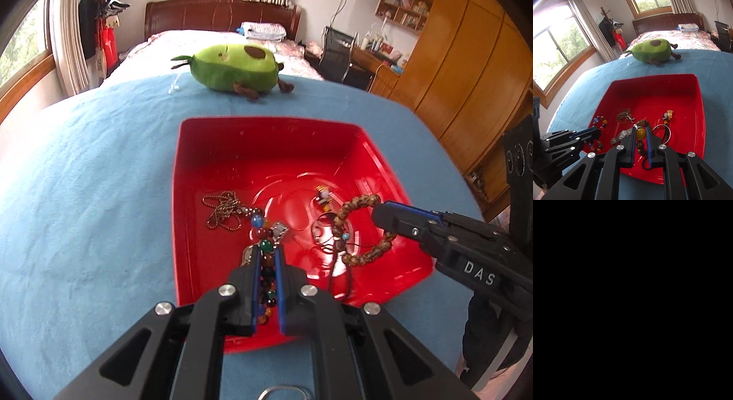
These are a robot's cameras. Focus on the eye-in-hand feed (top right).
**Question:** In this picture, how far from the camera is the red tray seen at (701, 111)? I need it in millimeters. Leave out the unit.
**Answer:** 145

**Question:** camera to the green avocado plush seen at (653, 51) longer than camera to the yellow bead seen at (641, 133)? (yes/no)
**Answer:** yes

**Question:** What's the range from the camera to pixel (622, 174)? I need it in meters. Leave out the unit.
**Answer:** 0.171

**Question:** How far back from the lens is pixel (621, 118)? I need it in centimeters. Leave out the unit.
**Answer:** 27.4

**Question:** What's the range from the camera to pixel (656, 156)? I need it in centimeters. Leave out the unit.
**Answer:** 6.4

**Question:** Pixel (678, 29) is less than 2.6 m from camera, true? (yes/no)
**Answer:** yes

